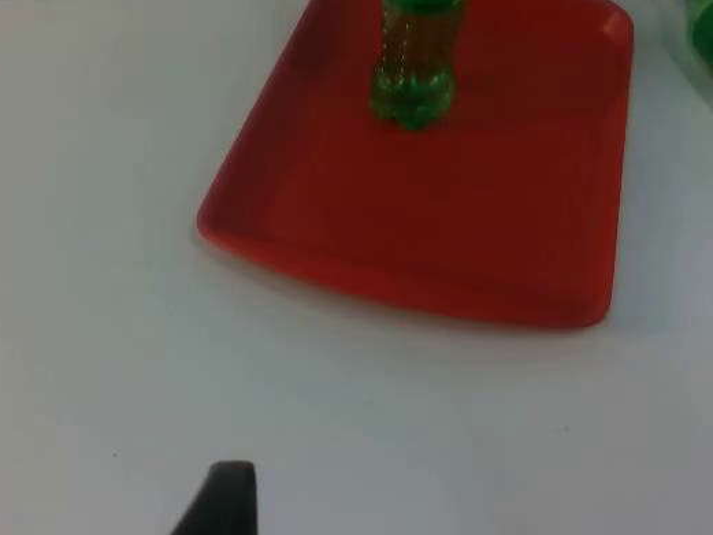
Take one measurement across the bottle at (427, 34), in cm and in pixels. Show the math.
Actual size ≈ 4.9 cm
Edge pixels: (382, 30), (456, 37)
Size in pixels = √((456 − 382)² + (37 − 30)²) = 74 px
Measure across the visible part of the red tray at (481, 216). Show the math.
Actual size ≈ 25.8 cm
Edge pixels: (254, 106), (621, 159)
Size in pixels = √((621 − 254)² + (159 − 106)²) = 371 px
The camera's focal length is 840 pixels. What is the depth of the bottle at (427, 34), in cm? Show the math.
Depth = focal length × actual size / size in pixels = 840 × 4.9 / 74 = 55.6 cm
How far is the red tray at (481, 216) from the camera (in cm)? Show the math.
Depth = focal length × actual size / size in pixels = 840 × 25.8 / 371 = 58.4 cm
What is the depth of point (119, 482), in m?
0.432
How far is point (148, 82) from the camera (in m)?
0.647
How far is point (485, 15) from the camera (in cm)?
69.4
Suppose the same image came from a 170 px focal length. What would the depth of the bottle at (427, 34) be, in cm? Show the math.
Depth = focal length × actual size / size in pixels = 170 × 4.9 / 74 = 11.3 cm
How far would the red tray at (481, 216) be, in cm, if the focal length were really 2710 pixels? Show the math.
Depth = focal length × actual size / size in pixels = 2710 × 25.8 / 371 = 188.5 cm
